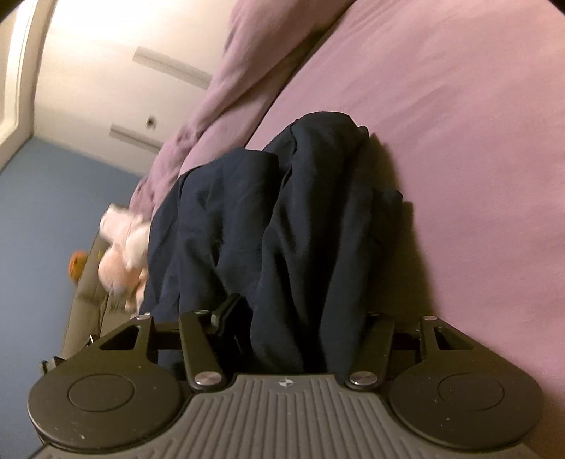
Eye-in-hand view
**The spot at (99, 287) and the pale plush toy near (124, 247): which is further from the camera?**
the spot at (99, 287)

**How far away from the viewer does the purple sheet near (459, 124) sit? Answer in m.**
0.136 meters

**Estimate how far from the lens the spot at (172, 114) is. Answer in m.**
1.911 meters

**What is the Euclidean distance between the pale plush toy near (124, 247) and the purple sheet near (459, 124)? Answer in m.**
1.030 meters

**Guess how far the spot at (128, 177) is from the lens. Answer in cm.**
226.9 centimeters

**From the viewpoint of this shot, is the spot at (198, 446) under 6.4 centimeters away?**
yes

